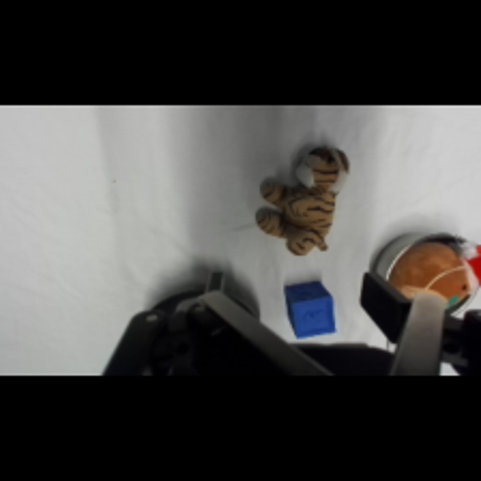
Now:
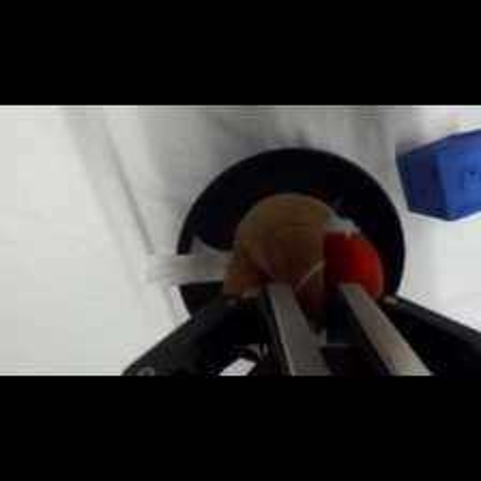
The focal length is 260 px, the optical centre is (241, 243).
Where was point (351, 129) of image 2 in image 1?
[259, 267]
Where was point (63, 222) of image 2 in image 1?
[65, 284]
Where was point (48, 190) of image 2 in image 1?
[60, 263]
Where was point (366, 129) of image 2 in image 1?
[268, 269]
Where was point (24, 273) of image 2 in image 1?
[29, 311]
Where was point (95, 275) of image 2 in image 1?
[79, 321]
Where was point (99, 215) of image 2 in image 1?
[91, 285]
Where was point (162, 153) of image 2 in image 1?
[141, 257]
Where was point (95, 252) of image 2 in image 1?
[83, 306]
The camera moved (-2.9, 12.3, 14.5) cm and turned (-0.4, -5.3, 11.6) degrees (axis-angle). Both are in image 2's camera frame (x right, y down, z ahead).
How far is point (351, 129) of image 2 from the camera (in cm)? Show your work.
Same point in image 1: (259, 267)
Lens distortion: small
Without the rotation = (259, 267) rotated by (0.4, 5.3, -11.6) degrees = (288, 259)
Disparity in y = 259 - 129 = 130 px
Pixels from centre = 259 - 243 = 16 px
Depth = (focal length · move down - pixels from centre · move ahead) / disparity = (260 · 12.3 - 16 · 14.5) / 130 = (3198 - 232) / 130 = 2966 / 130 = 22.8 cm
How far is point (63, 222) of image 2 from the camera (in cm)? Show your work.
Same point in image 1: (65, 284)
Lens distortion: small
Without the rotation = (65, 284) rotated by (0.4, 5.3, -11.6) degrees = (109, 310)
Disparity in y = 310 - 222 = 88 px
Pixels from centre = 310 - 243 = 67 px
Depth = (focal length · move down - pixels from centre · move ahead) / disparity = (260 · 12.3 - 67 · 14.5) / 88 = (3198 - 971.5) / 88 = 2226.5 / 88 = 25.3 cm
